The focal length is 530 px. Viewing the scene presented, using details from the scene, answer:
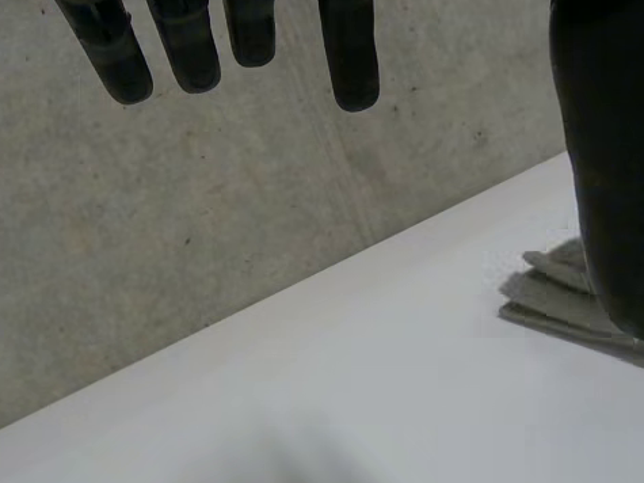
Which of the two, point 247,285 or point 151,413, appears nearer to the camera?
point 151,413

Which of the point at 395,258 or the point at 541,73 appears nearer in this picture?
the point at 395,258

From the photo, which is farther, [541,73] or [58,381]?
[541,73]

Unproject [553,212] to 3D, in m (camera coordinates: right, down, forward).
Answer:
(0.241, -0.030, 0.537)

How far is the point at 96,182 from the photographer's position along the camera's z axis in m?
0.581

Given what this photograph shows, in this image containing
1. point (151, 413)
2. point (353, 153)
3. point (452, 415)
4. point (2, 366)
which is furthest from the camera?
point (353, 153)

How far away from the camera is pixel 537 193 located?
2.048ft

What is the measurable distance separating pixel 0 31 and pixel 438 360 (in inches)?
20.72

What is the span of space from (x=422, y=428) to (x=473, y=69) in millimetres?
572

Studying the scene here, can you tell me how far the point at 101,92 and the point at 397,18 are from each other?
376 mm

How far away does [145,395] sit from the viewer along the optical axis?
507 mm

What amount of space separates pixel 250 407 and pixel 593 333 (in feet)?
0.804

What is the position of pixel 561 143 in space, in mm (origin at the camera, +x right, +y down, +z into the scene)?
(366, -150, 787)

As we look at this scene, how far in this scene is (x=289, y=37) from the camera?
639mm

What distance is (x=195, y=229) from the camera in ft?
2.029

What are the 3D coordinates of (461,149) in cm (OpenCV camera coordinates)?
(19.5, -12.8, 72.9)

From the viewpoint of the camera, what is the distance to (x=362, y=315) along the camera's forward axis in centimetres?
48.4

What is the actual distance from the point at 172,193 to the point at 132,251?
0.255ft

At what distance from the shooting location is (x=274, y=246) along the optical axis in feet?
2.133

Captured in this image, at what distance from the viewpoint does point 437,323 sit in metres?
0.412

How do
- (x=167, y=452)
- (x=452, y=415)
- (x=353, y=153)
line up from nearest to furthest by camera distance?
(x=452, y=415) → (x=167, y=452) → (x=353, y=153)

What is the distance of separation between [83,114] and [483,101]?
51.0 centimetres

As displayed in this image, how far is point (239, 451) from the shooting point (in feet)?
1.146
